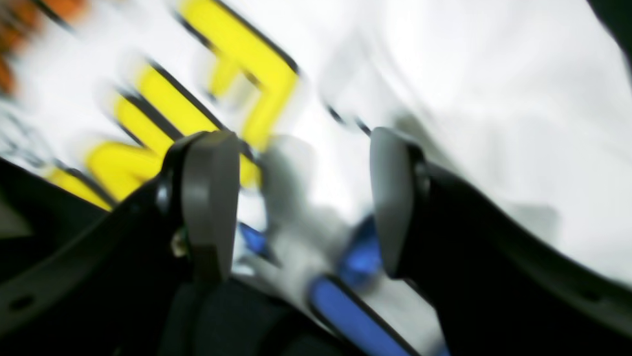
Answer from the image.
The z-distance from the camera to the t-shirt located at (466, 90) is 7 inches.
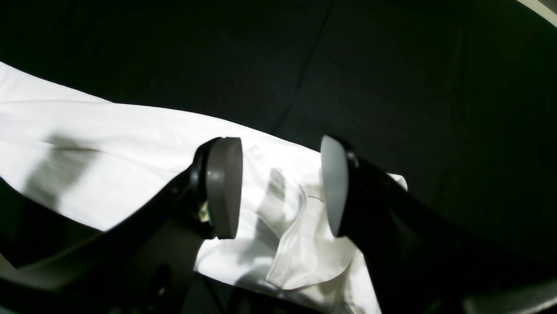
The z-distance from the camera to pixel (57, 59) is 13 inches.
